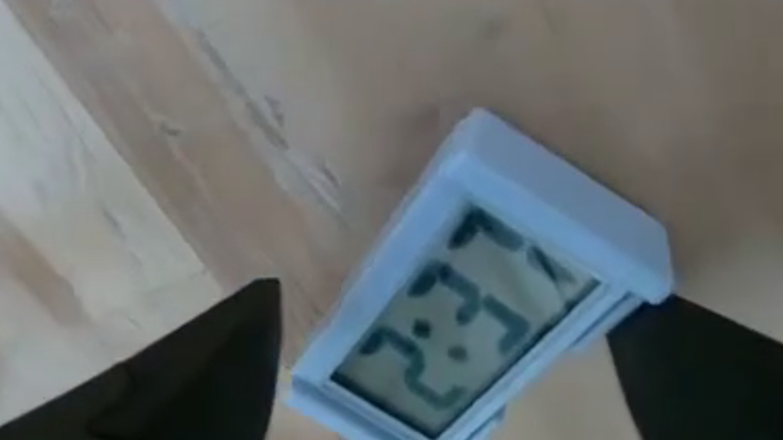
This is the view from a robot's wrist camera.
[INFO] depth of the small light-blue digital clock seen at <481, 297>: 9.4 centimeters
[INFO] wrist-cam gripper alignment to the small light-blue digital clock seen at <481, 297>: right: 0.4 centimeters, up: 0.8 centimeters
